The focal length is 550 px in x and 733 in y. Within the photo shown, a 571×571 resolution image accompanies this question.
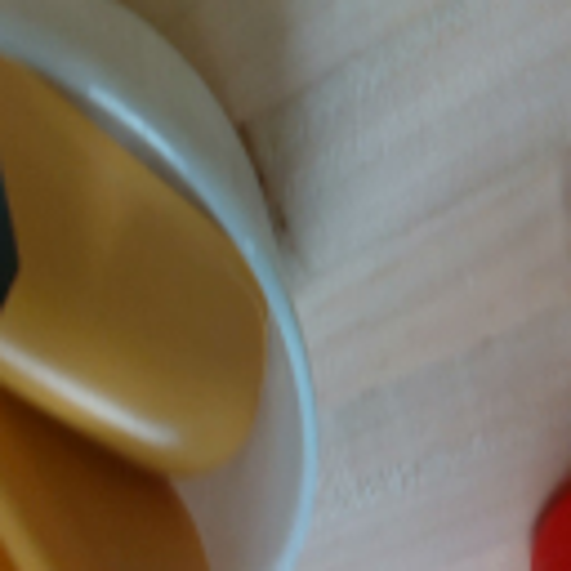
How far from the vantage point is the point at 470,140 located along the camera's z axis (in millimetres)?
134

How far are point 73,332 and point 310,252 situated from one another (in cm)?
6.2

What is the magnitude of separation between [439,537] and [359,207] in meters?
0.104

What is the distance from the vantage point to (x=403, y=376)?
164mm

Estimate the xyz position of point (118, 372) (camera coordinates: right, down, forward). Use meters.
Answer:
(-0.035, 0.014, 0.116)

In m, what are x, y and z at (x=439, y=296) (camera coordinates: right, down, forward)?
(0.042, 0.003, 0.152)

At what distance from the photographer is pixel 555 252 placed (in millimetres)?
148

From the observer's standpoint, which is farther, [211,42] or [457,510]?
[457,510]

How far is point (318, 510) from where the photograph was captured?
0.190 m

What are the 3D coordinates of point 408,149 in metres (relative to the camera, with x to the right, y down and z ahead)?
(0.030, -0.025, 0.135)

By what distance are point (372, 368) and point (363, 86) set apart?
0.207ft

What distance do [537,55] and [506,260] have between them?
4.1cm

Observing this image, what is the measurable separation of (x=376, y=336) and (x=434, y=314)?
0.017m

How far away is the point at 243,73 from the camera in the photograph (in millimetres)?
127

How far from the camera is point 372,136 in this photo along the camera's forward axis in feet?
0.438

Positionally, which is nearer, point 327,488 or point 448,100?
point 448,100

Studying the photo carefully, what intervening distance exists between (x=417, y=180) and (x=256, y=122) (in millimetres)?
42

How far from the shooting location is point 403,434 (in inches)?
6.84

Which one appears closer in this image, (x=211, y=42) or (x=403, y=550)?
(x=211, y=42)

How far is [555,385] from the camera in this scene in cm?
16.6

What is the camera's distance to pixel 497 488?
7.26 inches
